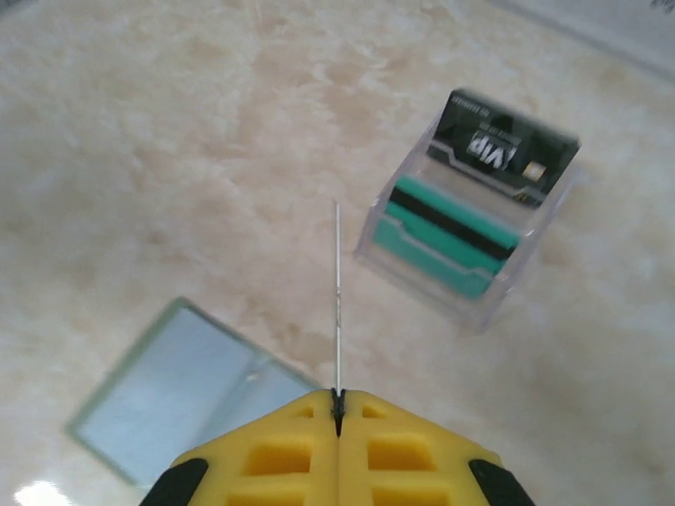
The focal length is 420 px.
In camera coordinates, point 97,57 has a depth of 421 millimeters.
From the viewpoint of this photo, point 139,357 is 270 millimeters away.
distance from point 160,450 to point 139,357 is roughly 61 millimeters
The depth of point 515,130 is 274 millimeters.
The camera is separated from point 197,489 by 56 millimeters.
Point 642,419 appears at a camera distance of 257 millimeters.
